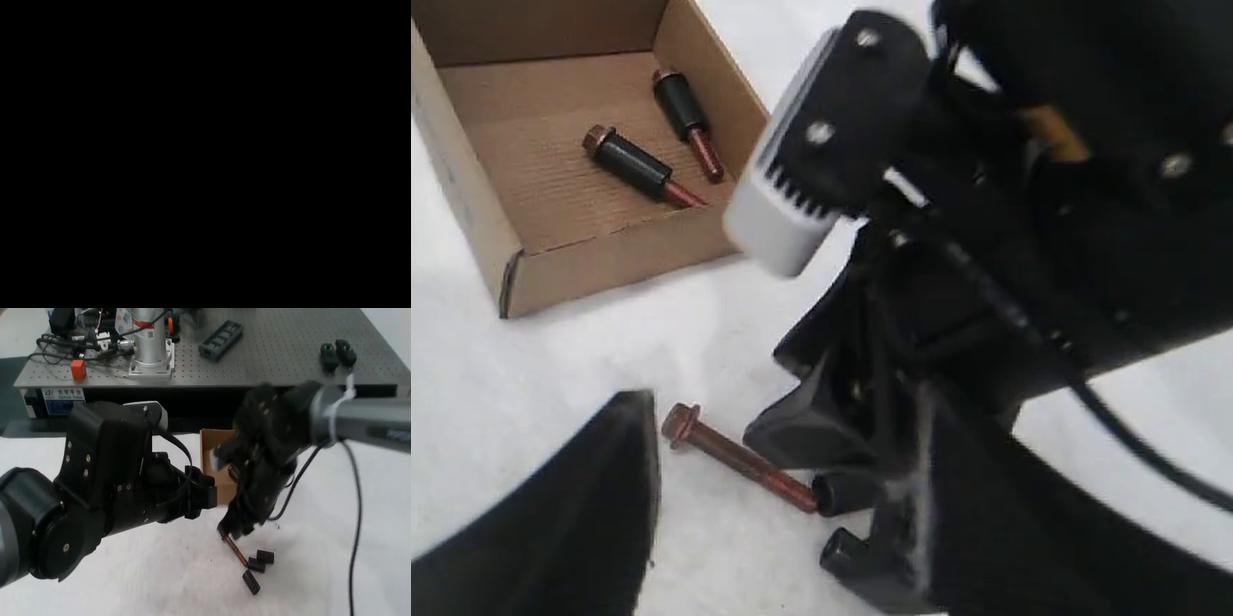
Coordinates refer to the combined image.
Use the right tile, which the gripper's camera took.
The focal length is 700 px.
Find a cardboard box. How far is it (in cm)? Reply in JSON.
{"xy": [453, 163], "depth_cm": 29.0}
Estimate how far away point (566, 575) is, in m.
0.073
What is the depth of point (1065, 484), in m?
0.085
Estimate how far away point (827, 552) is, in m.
0.281
